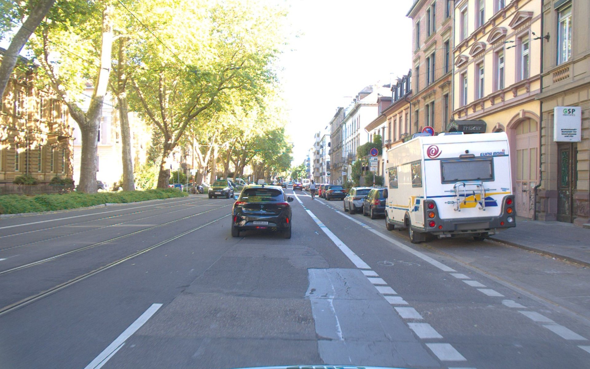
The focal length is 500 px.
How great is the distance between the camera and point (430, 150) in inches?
490

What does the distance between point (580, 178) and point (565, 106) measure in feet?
7.87

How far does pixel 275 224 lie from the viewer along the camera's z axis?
43.1 feet

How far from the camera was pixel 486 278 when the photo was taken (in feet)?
29.0

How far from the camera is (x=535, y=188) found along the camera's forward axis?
1972 cm

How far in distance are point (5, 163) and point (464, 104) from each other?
3467 cm

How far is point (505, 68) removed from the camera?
22903mm

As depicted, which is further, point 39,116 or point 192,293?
point 39,116

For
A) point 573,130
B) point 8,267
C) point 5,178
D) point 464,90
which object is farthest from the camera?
point 5,178

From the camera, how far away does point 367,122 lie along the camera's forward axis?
228ft

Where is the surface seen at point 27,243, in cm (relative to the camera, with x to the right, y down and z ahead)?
(-658, 142, 1198)

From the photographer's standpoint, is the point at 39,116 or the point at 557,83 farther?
the point at 39,116

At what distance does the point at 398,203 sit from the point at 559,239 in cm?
462

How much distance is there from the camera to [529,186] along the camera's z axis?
21121 mm

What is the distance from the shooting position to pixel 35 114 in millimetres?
42619

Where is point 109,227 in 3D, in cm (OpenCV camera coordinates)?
(-628, 143, 1633)

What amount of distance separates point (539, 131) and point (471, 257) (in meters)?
11.0

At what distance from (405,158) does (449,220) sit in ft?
8.70

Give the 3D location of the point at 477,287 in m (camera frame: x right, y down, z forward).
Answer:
(2.85, 1.61, 7.96)

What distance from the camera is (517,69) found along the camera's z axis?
21642 millimetres

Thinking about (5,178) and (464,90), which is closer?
(464,90)

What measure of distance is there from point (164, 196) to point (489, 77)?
27.5 m

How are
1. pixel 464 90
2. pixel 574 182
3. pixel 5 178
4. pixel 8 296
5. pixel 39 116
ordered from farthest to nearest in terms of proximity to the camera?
pixel 39 116, pixel 5 178, pixel 464 90, pixel 574 182, pixel 8 296
